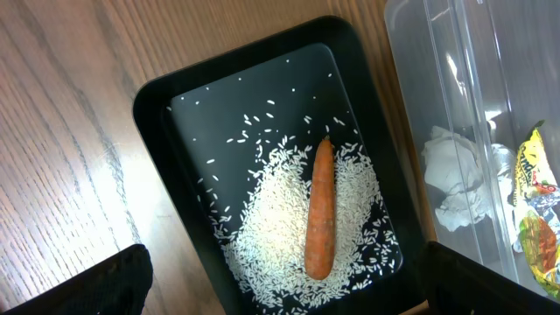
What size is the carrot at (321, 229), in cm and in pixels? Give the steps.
Actual size ≈ 12.9 cm
Edges: (317, 279), (329, 140)
Size in the image = √((329 − 317)² + (279 − 140)²) = 140 px
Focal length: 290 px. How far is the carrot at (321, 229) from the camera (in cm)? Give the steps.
Depth = focal length × actual size ÷ size in the image = 290 × 12.9 ÷ 140 = 26.7 cm
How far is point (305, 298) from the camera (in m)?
0.289
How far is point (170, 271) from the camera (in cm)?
27.0
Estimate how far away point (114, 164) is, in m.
0.252
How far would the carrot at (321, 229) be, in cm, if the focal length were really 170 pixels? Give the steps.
Depth = focal length × actual size ÷ size in the image = 170 × 12.9 ÷ 140 = 15.7 cm
